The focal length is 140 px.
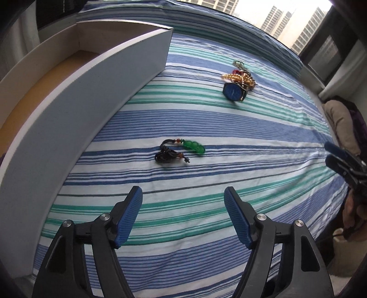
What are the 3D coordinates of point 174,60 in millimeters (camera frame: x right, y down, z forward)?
(-18, -222, 293)

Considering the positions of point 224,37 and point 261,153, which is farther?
point 224,37

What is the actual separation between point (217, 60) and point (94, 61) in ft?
1.191

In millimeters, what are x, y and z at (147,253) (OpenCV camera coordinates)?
(-40, 118, 129)

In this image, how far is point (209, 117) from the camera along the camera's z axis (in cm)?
23.6

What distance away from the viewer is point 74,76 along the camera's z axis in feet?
0.299

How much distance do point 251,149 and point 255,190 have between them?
74 millimetres

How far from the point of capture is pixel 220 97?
0.268 m

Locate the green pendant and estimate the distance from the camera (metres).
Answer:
(194,146), 0.198 metres

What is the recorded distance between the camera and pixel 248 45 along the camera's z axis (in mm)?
458

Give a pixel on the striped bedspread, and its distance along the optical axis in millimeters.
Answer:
(252,137), 241 millimeters

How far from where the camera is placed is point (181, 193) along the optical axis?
171mm

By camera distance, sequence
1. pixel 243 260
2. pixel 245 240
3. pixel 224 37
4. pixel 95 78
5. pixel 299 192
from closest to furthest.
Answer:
pixel 245 240 < pixel 95 78 < pixel 243 260 < pixel 299 192 < pixel 224 37

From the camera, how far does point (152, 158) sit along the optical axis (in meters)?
0.181

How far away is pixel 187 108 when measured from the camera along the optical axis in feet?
0.763

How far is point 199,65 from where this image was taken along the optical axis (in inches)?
12.11

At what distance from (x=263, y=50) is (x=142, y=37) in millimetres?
650

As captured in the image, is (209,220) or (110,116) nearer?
(209,220)

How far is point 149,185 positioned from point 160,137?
7.0 centimetres
